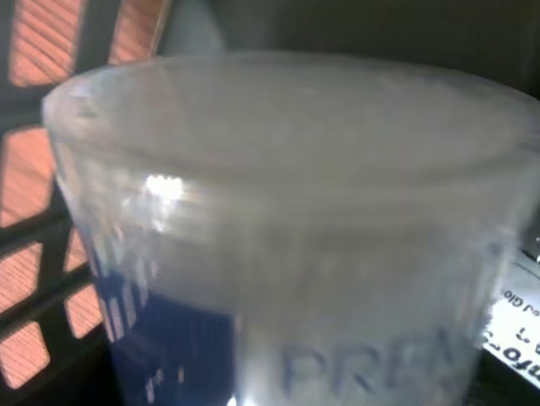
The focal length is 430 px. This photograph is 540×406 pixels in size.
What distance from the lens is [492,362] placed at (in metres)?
0.08

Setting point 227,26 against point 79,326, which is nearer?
point 227,26

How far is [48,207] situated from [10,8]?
51mm

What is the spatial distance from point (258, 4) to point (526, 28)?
0.193 ft

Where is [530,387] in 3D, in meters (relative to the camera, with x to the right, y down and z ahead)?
(0.044, 0.031, 0.069)

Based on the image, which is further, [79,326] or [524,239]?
[79,326]

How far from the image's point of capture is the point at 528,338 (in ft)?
0.35

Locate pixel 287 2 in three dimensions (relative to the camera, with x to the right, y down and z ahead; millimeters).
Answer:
(4, -47, 101)

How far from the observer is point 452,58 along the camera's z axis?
0.09 meters

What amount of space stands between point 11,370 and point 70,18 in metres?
0.10

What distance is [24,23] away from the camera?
0.07 metres

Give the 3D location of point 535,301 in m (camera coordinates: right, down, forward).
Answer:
(0.065, 0.024, 0.102)

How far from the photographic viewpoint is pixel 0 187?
91 millimetres

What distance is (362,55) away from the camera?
0.329 ft

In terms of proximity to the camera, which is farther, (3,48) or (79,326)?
(79,326)

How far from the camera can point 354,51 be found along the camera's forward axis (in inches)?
3.96

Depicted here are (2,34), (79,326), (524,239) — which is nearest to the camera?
(2,34)

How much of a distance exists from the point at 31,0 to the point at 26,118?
0.075 ft

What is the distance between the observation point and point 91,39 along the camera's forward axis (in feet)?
0.29

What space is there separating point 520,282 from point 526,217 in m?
0.02

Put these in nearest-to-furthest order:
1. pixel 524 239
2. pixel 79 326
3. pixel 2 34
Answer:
pixel 2 34 < pixel 524 239 < pixel 79 326

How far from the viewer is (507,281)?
0.335ft

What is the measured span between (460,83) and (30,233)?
10.7 centimetres
